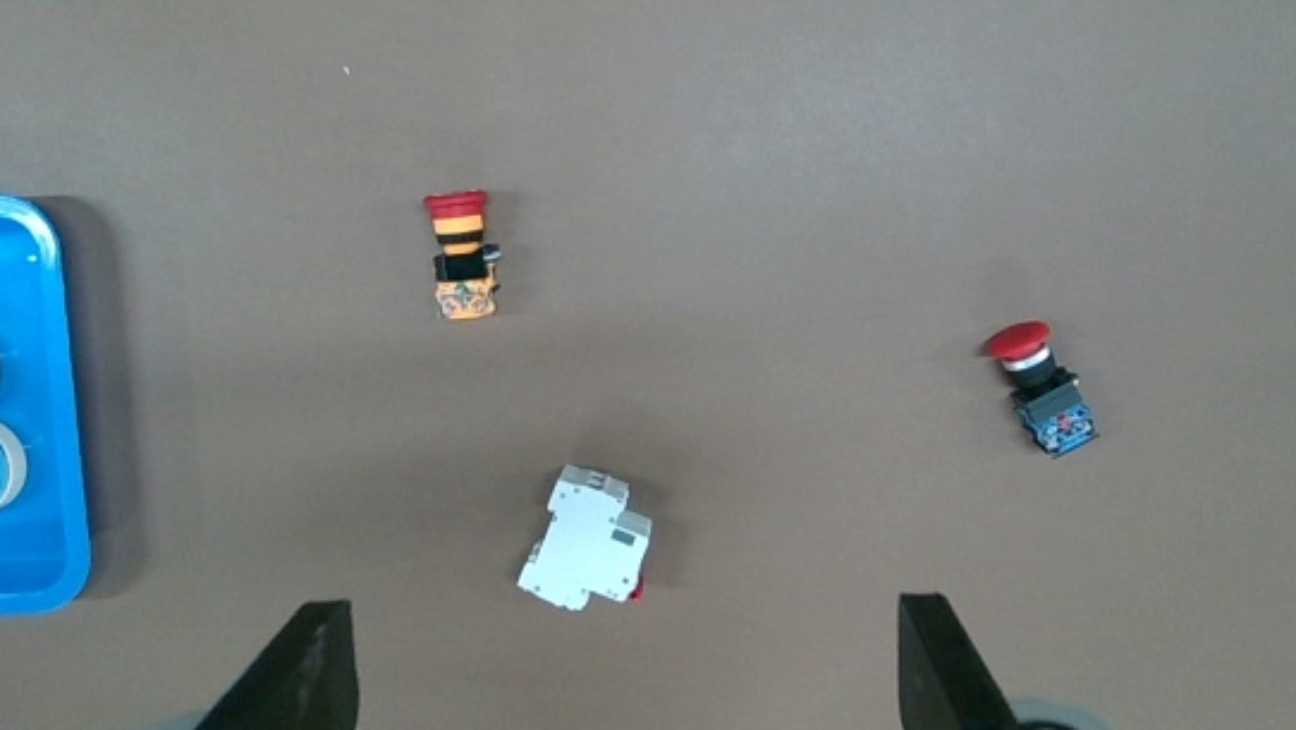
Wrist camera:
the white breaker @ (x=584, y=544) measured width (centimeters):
6.3
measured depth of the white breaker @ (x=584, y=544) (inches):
22.2
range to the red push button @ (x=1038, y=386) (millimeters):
561
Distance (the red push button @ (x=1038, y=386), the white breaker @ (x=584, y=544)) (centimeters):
29.3
